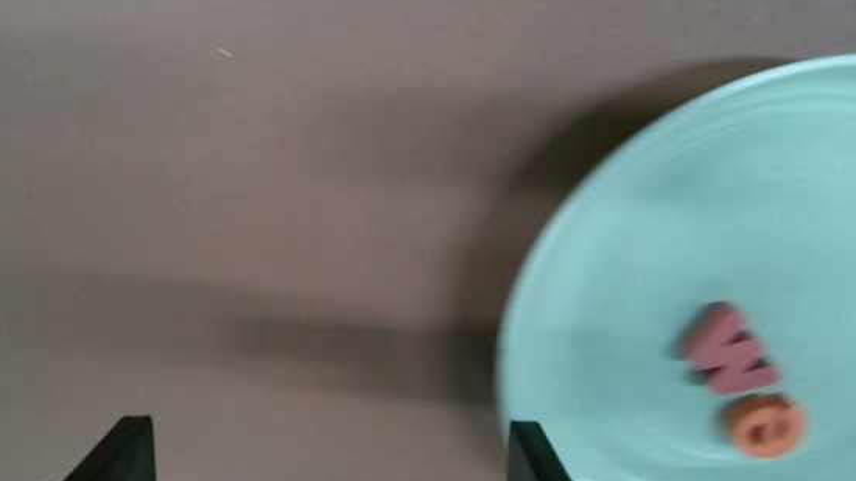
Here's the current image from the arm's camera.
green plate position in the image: 651,243
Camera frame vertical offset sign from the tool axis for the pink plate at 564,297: not in view
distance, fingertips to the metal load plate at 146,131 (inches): no metal load plate in this image
